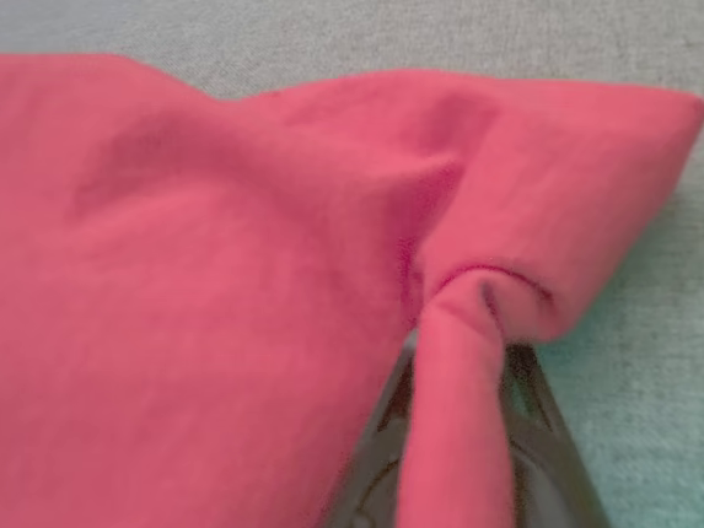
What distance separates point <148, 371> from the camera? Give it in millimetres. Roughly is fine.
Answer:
95 mm
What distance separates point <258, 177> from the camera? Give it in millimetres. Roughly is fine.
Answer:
110 mm
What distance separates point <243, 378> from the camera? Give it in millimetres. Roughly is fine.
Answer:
92 mm
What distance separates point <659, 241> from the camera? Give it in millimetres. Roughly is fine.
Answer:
99 mm
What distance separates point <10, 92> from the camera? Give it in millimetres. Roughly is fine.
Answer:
133 mm
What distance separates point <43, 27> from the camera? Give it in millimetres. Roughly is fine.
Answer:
268 mm
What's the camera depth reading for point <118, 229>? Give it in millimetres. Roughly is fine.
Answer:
115 mm
